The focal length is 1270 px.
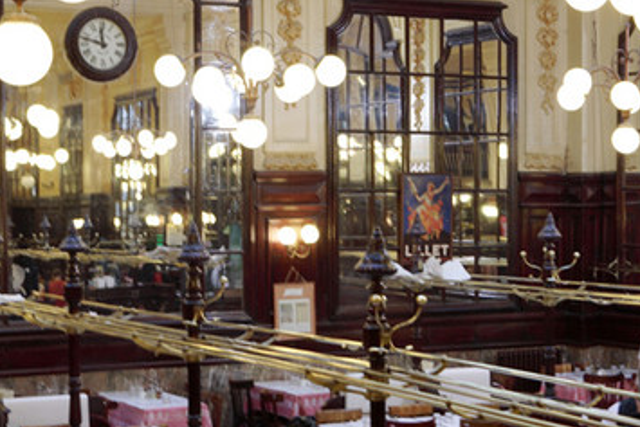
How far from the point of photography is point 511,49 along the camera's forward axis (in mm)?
14209

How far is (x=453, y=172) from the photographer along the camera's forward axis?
13920 millimetres

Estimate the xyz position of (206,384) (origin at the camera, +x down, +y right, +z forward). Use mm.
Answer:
(1727, -1145, 12731)

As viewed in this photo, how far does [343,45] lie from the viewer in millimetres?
13460

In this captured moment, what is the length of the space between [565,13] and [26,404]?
753 centimetres

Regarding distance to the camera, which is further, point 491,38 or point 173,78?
point 491,38

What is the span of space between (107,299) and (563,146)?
5.41m

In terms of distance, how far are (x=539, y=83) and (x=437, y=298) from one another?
107 inches

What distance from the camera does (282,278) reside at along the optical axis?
13017 millimetres

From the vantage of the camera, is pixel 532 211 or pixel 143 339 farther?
pixel 532 211

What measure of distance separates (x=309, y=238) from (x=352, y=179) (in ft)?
2.82

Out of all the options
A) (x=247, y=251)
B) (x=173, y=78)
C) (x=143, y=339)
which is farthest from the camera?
(x=247, y=251)

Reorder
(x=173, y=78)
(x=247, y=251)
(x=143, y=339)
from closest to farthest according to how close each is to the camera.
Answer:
(x=143, y=339)
(x=173, y=78)
(x=247, y=251)

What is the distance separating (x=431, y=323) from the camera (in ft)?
44.7

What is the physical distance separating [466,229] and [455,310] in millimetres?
919

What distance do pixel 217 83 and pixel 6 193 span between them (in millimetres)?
3859

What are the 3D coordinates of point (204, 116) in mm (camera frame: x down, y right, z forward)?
(-986, -1170, 12904)

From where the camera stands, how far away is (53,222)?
13.0m

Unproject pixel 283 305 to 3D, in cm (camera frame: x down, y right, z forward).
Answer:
(94, -37, 1295)

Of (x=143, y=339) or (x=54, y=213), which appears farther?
(x=54, y=213)

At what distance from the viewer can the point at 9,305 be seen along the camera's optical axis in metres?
8.14

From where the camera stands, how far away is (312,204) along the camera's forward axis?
13.2 m

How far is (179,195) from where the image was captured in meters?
13.1
